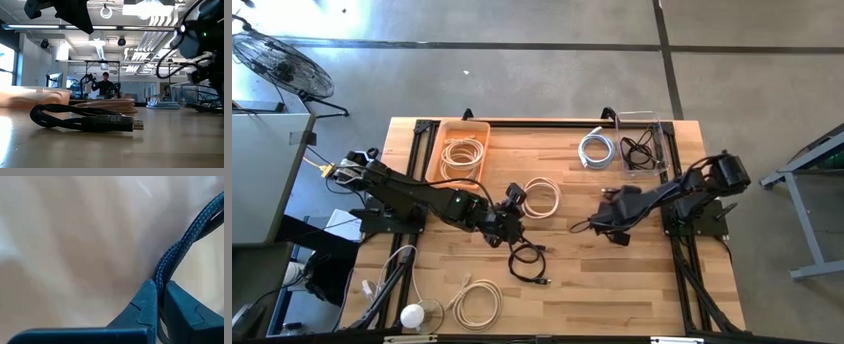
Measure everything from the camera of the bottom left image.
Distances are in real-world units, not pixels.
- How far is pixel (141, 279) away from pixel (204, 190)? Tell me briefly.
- Roughly 0.062 meters.
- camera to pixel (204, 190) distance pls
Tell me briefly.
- Approximately 0.094 meters.
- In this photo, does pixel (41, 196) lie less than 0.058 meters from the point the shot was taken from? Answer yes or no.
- no
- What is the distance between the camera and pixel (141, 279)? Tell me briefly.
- 0.110 meters.
